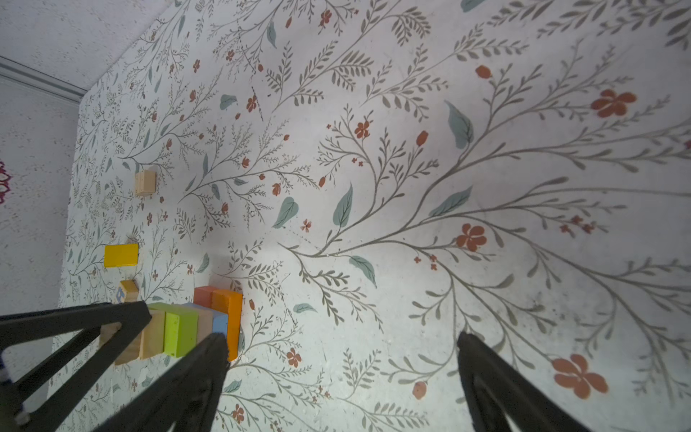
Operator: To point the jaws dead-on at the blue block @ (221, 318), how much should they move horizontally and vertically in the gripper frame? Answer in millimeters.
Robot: Move 108 mm left and 93 mm down.
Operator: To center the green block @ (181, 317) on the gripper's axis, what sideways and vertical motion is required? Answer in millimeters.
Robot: Shift 124 mm left and 66 mm down.
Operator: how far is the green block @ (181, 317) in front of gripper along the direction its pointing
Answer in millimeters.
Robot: 72 mm.
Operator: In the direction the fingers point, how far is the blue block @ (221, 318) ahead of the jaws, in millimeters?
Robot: Around 93 mm to go.
